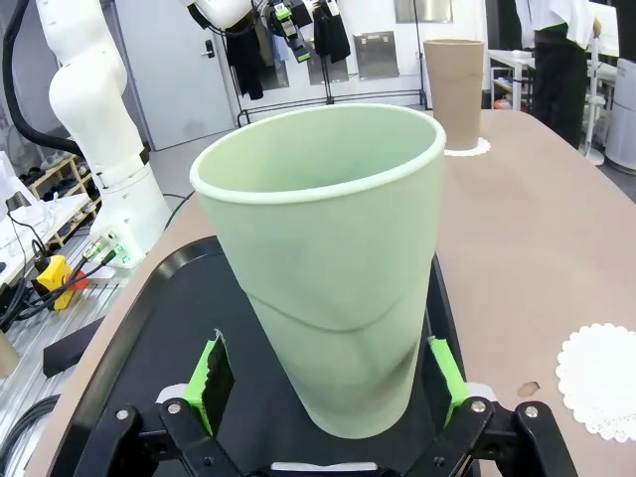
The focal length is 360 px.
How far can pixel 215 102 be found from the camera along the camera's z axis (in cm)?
368.8

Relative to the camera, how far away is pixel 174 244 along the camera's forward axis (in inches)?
15.40

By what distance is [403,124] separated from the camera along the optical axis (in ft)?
0.431

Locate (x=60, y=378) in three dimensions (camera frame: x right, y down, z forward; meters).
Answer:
(-0.400, 0.197, 0.419)

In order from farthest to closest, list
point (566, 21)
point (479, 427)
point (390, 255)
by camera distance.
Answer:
point (566, 21) → point (390, 255) → point (479, 427)

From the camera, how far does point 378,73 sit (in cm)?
348.3

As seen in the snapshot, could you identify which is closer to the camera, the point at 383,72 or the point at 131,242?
the point at 131,242

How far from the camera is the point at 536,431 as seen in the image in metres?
0.075

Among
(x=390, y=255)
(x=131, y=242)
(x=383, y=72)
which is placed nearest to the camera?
(x=390, y=255)

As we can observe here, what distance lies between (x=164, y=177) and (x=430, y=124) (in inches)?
133.97

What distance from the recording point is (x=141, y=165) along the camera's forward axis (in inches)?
22.46

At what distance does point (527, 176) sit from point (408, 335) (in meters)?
0.365

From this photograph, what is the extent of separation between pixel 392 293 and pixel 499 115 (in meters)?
0.636

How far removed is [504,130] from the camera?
53.0cm

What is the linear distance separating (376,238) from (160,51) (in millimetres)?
4251

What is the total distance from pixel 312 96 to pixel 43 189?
9.195ft

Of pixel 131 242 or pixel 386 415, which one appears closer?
pixel 386 415

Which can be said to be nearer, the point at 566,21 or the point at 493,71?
the point at 566,21

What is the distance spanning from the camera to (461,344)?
22.6 cm

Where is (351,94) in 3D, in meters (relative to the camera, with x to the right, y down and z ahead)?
(0.297, -1.642, 3.630)

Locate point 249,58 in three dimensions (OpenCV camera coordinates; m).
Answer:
(-0.755, -1.948, 3.304)

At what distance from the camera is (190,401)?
97 mm

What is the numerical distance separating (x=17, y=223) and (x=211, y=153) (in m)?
0.918
